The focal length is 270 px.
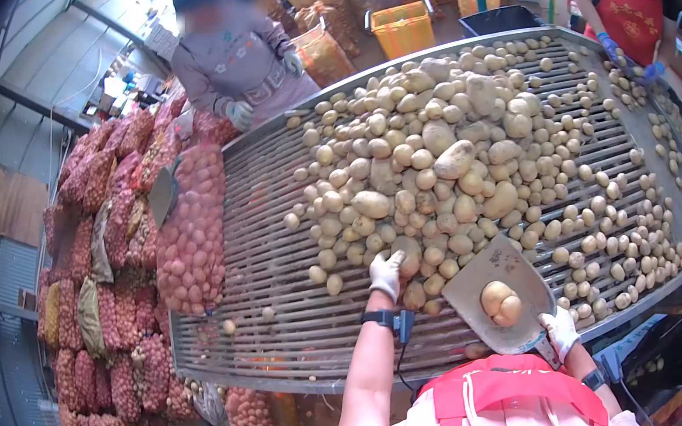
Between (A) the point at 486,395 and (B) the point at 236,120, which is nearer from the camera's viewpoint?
(A) the point at 486,395

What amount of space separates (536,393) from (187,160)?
1.040 m

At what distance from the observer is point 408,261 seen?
52.5 cm

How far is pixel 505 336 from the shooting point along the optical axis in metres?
0.427

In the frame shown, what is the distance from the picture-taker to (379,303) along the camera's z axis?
0.455 metres

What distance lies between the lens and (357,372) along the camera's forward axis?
35.5 centimetres

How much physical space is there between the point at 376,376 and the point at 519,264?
349 mm

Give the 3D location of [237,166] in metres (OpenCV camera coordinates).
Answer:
(-0.382, -0.175, 0.927)

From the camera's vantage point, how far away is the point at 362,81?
764 mm

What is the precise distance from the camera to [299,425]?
115.6 cm

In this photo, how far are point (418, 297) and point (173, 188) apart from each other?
2.445 ft

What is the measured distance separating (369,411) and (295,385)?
36.6cm

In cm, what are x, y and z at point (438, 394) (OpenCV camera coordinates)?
(11.4, 21.2, 24.7)

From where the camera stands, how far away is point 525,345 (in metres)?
0.372

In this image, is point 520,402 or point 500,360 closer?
point 520,402

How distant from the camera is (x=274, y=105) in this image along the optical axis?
1031 mm

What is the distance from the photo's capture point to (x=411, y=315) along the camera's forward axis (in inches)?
17.85

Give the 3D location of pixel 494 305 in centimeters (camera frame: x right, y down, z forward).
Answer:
(28.9, 17.2, 42.5)

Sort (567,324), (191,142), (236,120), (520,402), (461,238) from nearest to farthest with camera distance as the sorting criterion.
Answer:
1. (520,402)
2. (567,324)
3. (461,238)
4. (236,120)
5. (191,142)

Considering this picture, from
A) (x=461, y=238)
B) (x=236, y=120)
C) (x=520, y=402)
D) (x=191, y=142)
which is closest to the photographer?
(x=520, y=402)

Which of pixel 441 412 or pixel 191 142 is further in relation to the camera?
pixel 191 142

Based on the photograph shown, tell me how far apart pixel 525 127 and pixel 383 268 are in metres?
0.437

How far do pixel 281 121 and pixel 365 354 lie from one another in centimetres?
81.0
